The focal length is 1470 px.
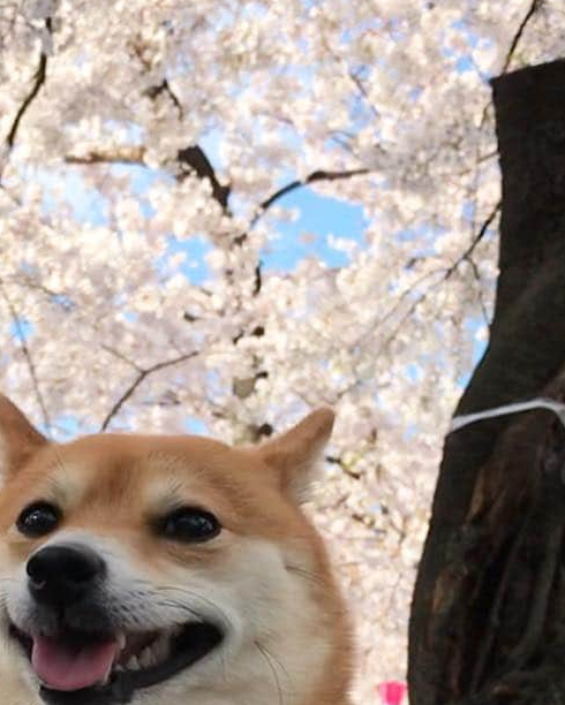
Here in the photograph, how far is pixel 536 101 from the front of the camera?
595 centimetres

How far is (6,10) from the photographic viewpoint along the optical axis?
31.3 feet

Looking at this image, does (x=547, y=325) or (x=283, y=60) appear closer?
(x=547, y=325)

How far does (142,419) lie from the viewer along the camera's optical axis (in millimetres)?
13062

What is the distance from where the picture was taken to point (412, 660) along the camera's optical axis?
221 inches

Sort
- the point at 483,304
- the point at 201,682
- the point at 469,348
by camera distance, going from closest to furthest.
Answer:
the point at 201,682, the point at 483,304, the point at 469,348

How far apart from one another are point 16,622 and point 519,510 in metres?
3.78

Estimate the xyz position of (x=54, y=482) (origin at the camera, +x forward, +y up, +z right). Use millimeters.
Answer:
(2020, -180, -317)

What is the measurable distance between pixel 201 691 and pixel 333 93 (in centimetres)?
1260

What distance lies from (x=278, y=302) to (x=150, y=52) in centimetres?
252

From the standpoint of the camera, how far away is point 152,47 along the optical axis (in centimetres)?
1269

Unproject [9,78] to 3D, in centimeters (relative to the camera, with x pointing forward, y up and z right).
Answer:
(1161, 218, -217)

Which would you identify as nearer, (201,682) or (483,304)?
(201,682)

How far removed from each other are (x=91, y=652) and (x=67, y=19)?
28.7 feet

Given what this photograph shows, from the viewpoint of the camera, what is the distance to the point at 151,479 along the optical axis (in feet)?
6.51

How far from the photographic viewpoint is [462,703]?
5.40m

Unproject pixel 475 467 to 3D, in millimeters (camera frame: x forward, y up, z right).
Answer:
(5593, -435, 728)

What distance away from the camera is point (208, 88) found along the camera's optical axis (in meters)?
13.4

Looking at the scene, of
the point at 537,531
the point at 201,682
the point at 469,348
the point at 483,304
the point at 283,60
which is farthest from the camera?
the point at 283,60

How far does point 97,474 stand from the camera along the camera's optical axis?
2.00m

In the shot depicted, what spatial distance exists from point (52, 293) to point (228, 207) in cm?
237

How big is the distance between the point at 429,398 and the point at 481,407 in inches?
272

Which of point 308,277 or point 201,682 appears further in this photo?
point 308,277
